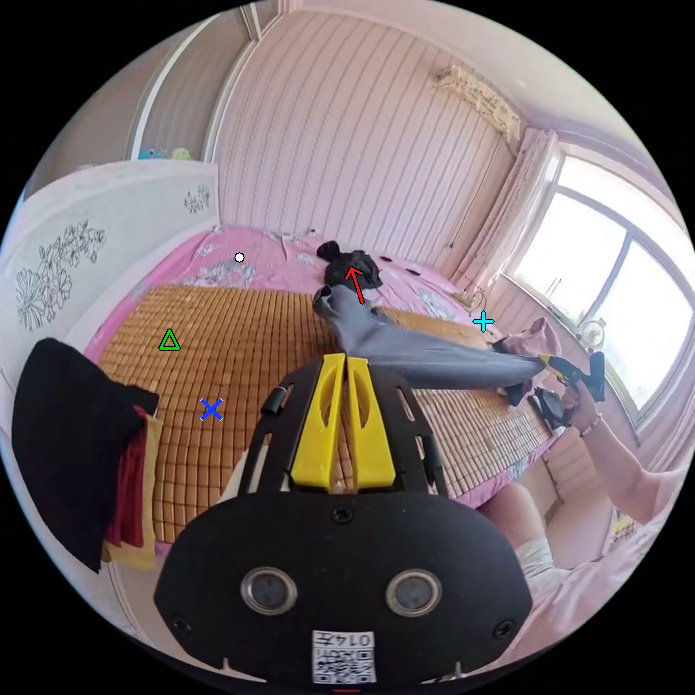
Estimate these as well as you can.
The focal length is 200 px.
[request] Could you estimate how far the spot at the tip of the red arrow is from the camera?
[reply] Estimated at 0.969 m.
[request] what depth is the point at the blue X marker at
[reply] I'd estimate 0.345 m.
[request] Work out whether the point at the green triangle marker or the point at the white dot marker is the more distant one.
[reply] The point at the white dot marker is deeper.
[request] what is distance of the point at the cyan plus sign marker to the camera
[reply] Approximately 1.275 m.
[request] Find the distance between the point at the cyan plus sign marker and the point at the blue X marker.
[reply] Straight line: 1.590 m.
